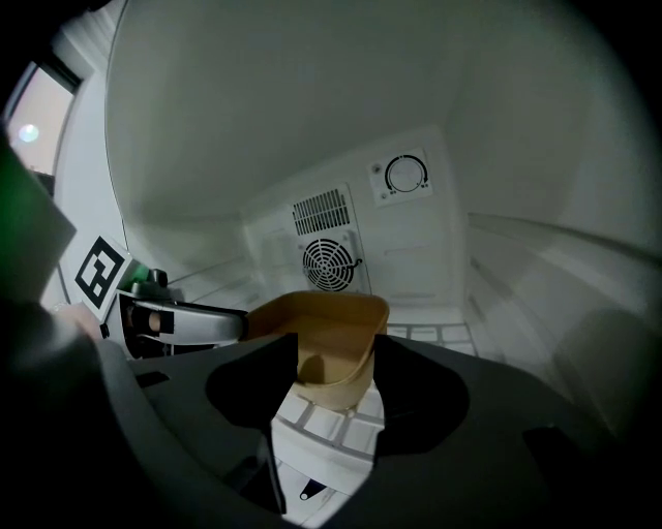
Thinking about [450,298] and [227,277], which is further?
[227,277]

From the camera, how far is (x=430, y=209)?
5.79 inches

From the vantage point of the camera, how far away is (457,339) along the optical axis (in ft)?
0.435

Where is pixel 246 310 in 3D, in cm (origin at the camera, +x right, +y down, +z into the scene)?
(-17.1, 10.0, 27.7)

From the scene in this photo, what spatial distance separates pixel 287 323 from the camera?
0.170 meters

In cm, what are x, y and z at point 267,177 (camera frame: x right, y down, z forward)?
(-9.3, -11.6, 19.5)

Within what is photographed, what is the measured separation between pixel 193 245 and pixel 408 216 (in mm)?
312

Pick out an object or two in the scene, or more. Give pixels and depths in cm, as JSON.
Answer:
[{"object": "tan open-topped container", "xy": [327, 321], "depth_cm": 16.0}, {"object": "dial", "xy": [403, 177], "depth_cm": 15.0}, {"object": "round fan", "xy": [329, 263], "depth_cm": 21.2}]

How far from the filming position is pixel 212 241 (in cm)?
23.1

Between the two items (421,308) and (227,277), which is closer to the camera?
(421,308)

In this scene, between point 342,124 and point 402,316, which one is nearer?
point 342,124

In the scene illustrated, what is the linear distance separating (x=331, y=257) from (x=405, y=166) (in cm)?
14.1

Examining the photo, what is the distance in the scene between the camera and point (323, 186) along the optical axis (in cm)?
19.7

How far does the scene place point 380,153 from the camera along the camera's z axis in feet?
0.501

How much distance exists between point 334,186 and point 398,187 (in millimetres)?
79

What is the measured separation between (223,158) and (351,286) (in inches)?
8.32

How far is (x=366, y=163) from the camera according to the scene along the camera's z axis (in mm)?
163

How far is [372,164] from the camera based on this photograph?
161 mm
